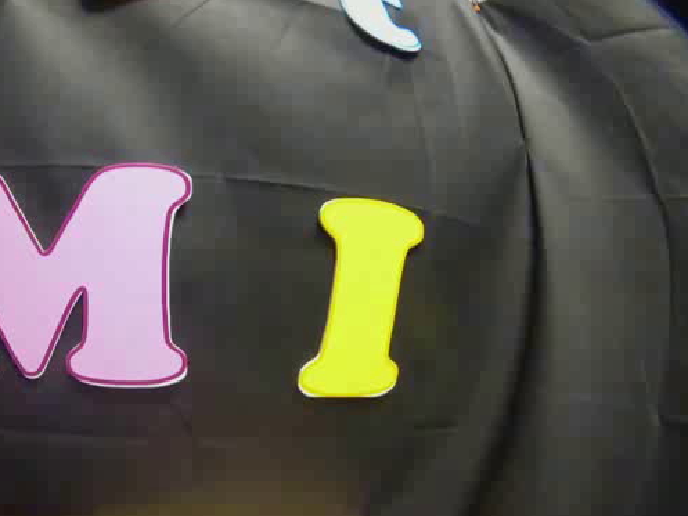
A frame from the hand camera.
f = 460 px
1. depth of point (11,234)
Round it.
Around 0.40 m.
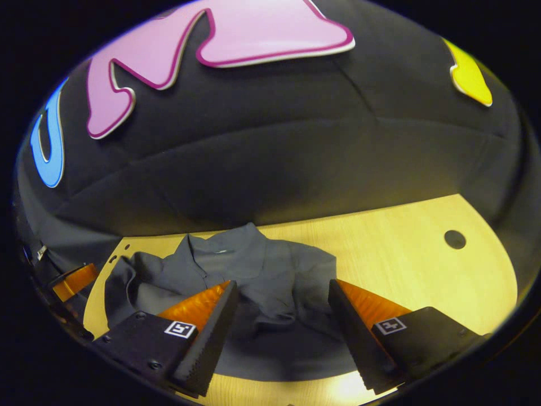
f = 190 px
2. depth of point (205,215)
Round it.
Around 0.35 m.
